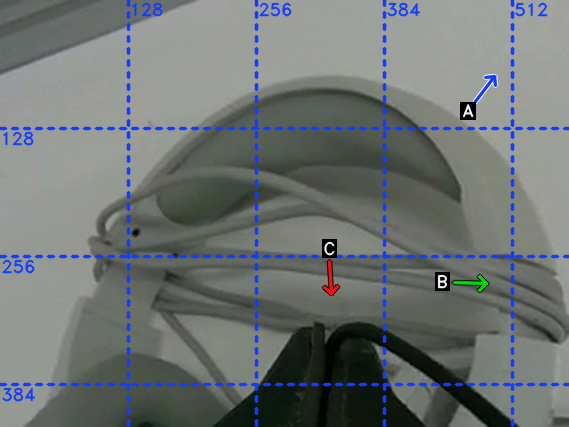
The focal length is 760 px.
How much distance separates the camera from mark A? Mark A has a depth from the camera of 31.9 cm.
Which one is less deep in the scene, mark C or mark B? Of the two, mark C and mark B, the one nearest the camera is mark B.
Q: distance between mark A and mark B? The distance from mark A to mark B is 14.1 cm.
